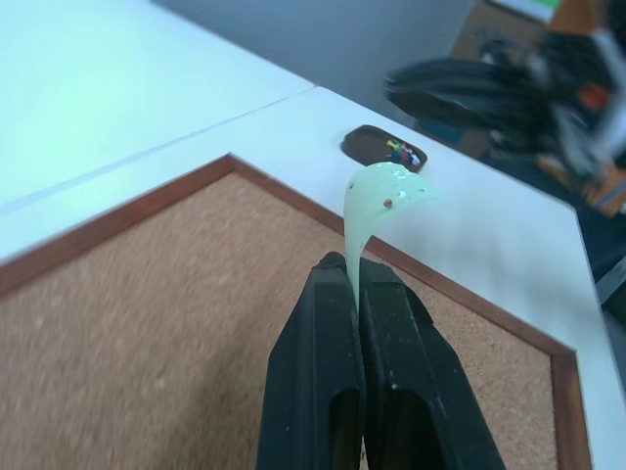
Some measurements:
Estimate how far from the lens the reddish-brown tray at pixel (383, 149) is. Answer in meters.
0.444 meters
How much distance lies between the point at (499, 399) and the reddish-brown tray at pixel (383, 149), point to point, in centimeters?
30.2 centimeters
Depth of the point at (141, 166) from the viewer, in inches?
11.4 inches
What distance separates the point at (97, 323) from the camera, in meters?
0.169 meters
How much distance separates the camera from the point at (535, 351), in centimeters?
25.3 centimeters
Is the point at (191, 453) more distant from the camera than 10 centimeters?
yes
